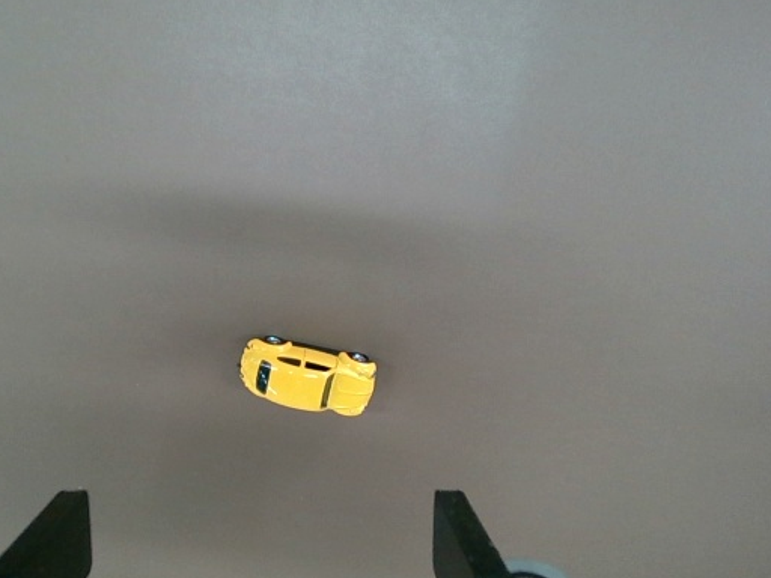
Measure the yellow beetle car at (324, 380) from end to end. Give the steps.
Actual size ~ 10.4 cm
Edge pixels: (240, 363), (373, 390)
Apparent size = sqrt((373 - 240)**2 + (390 - 363)**2) = 136 px
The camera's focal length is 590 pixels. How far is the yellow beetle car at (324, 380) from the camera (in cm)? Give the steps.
Distance = focal length * actual size / apparent size = 590 * 10.4 / 136 = 45.1 cm
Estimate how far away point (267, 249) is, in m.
0.445
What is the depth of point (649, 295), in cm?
44.1
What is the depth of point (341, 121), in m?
0.417
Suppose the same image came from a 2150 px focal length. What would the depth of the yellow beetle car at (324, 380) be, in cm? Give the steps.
Distance = focal length * actual size / apparent size = 2150 * 10.4 / 136 = 164.4 cm
